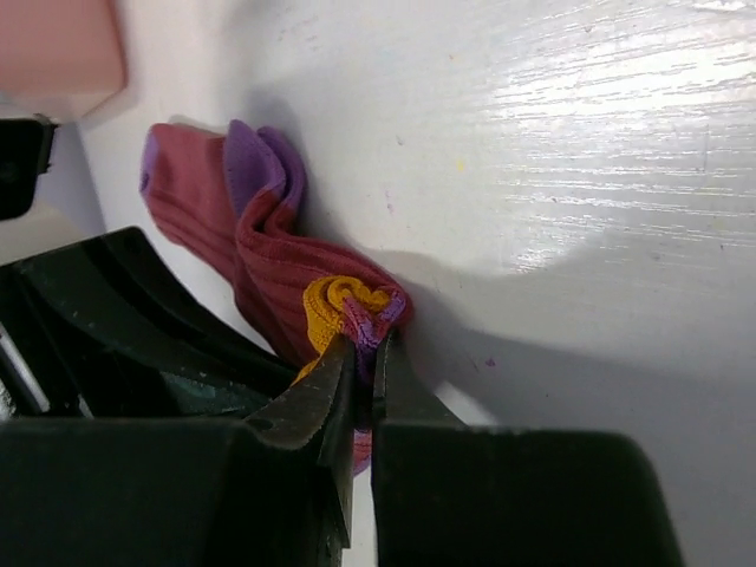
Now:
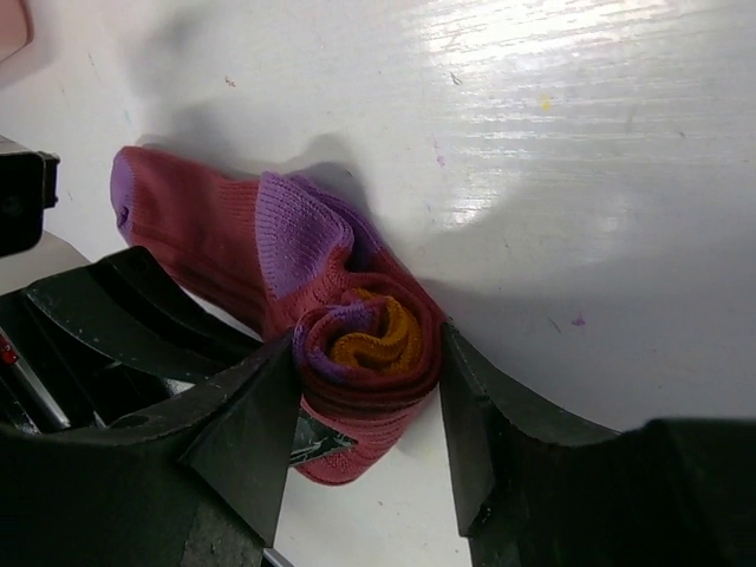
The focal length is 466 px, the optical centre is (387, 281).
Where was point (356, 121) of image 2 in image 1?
[334, 168]
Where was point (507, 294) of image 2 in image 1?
[438, 330]
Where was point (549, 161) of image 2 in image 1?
[464, 214]
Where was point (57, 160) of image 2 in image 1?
moved
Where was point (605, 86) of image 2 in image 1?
[499, 155]
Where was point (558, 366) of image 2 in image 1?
[476, 402]
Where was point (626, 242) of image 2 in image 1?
[520, 291]
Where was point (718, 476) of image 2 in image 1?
on the gripper
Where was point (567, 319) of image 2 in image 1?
[481, 358]
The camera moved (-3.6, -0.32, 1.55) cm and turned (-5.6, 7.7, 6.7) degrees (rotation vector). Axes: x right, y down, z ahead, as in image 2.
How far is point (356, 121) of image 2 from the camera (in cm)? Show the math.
Match in image 1: (334, 168)
Lens distortion: small
With the camera's turn undone = (334, 168) rotated by (5.6, -7.7, -6.7) degrees = (250, 126)
Shift in x = 250 - 356 = -106 px
Pixels from centre = 250 - 387 = -137 px
Depth = (focal length * move right - pixels from centre * move ahead) / shift = (466 * (-3.6) - (-137) * 1.55) / (-106) = (-1677.6 - (-212.35)) / (-106) = -1465.25 / (-106) = 13.8 cm
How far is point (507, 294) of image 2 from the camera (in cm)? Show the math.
Match in image 1: (438, 330)
Lens distortion: small
With the camera's turn undone = (438, 330) rotated by (5.6, -7.7, -6.7) degrees = (378, 282)
Shift in x = 378 - 507 = -129 px
Pixels from centre = 378 - 387 = -9 px
Depth = (focal length * move right - pixels from centre * move ahead) / shift = (466 * (-3.6) - (-9) * 1.55) / (-129) = (-1677.6 - (-13.95)) / (-129) = -1663.65 / (-129) = 12.9 cm
